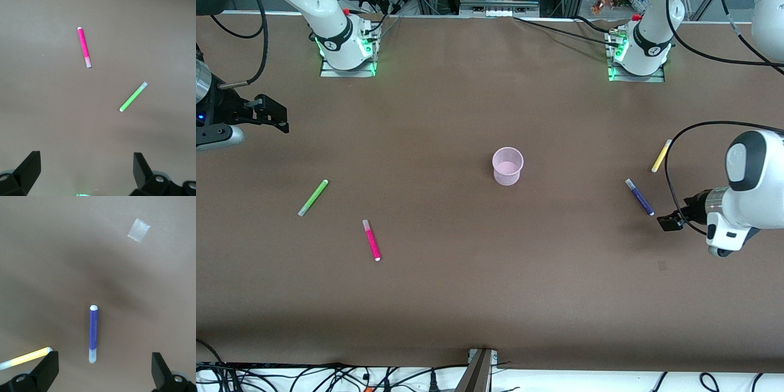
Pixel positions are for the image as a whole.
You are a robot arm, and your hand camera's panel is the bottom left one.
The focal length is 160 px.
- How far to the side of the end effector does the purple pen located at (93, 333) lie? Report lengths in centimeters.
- 3.4 cm left.
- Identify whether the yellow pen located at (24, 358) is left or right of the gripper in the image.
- Left.
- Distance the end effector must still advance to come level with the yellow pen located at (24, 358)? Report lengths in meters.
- 0.171 m.
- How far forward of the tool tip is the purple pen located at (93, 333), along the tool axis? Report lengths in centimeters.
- 14.9 cm.
